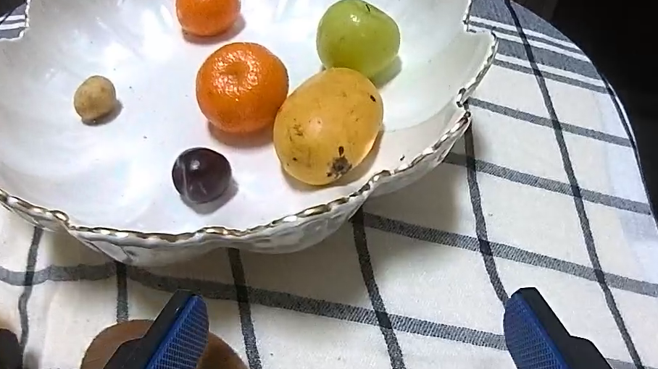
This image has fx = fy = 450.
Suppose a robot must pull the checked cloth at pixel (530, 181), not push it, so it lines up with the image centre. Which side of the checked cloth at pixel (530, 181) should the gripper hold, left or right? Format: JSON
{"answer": "left"}

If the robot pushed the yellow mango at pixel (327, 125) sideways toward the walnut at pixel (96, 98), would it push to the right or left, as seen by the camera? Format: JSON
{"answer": "left"}

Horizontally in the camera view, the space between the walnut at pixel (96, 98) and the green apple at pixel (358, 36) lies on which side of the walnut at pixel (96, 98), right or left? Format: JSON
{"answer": "right"}

